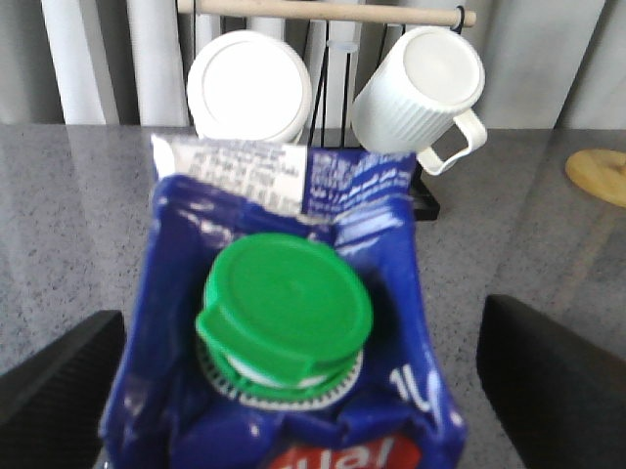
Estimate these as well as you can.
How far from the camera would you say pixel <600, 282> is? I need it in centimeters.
39.4 cm
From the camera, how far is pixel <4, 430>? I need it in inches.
2.5 in
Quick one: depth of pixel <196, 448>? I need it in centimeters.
7.4 cm
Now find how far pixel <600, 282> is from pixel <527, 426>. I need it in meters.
0.367 m
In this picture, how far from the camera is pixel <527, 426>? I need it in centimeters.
8.5 cm
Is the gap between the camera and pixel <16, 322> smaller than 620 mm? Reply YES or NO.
YES
